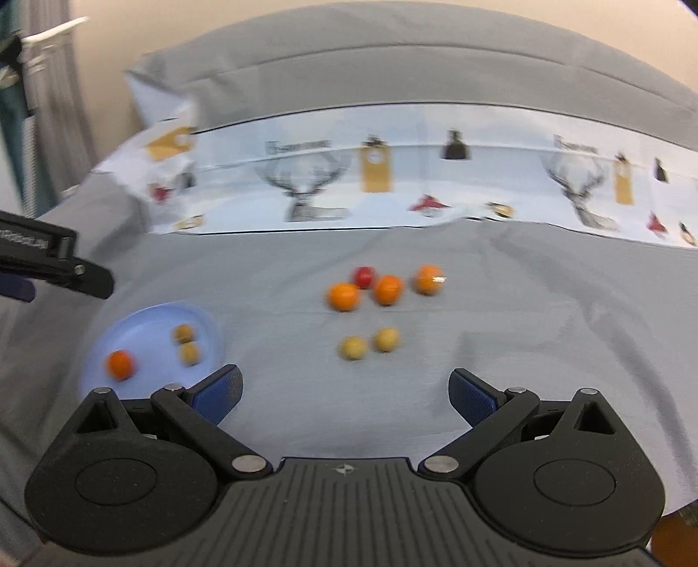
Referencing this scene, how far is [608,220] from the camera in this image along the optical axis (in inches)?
20.69

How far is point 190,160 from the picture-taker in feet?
1.998

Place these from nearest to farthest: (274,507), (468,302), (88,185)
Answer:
(274,507), (468,302), (88,185)

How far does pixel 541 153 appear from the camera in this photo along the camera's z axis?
1.766ft

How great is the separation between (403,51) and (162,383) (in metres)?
0.662

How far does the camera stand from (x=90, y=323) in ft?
1.255

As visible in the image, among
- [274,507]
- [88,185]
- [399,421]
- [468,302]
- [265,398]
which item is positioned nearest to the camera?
[274,507]

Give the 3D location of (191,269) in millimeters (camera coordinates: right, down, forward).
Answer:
(-251, -38, 485)

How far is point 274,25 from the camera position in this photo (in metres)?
0.479

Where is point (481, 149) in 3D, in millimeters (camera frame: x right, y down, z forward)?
(265, -283, 560)

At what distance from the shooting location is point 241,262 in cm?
49.1

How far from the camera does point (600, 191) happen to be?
1.765 feet

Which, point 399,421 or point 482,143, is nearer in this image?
point 399,421

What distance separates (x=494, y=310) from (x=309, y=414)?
251 mm

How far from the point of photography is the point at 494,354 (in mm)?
323

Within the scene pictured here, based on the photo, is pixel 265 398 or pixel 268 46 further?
pixel 268 46

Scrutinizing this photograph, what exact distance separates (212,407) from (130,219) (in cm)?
53.3

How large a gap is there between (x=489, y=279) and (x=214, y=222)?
1.633 ft

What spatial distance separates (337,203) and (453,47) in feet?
1.303

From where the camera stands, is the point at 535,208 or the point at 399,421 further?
the point at 535,208

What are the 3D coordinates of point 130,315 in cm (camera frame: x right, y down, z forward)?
(-28.9, 3.0, 36.8)

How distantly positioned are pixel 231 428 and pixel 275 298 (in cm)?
19.0

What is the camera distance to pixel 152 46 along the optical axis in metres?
0.586
